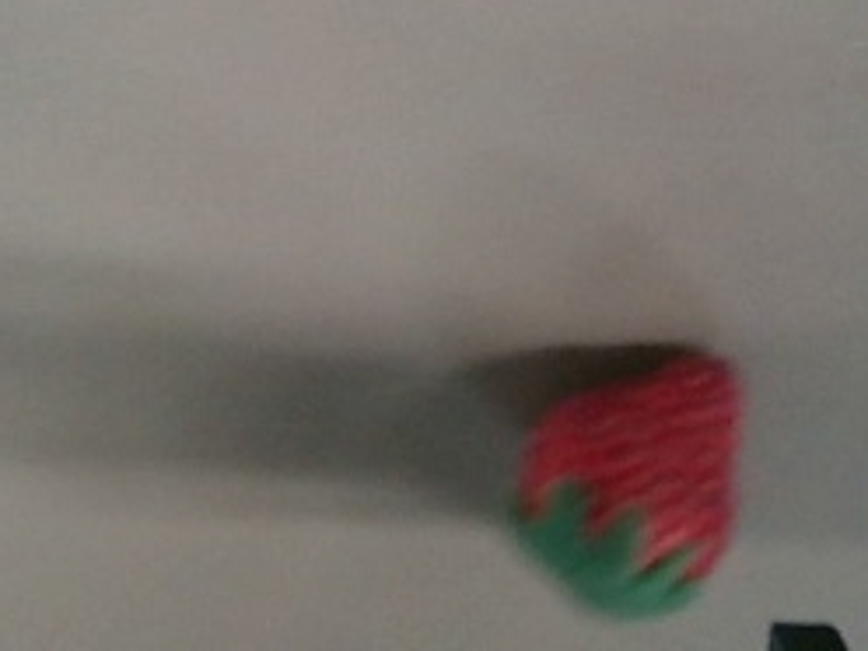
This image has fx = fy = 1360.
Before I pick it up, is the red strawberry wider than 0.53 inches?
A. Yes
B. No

A.

